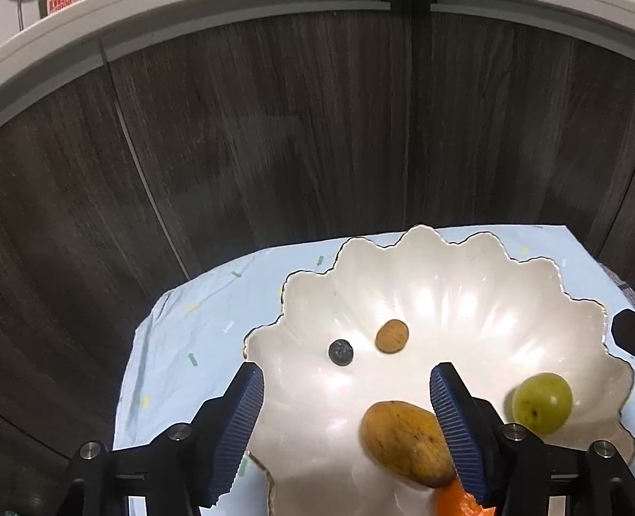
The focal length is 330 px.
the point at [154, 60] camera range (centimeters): 25.8
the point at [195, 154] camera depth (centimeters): 34.6
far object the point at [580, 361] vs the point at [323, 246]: point at [323, 246]
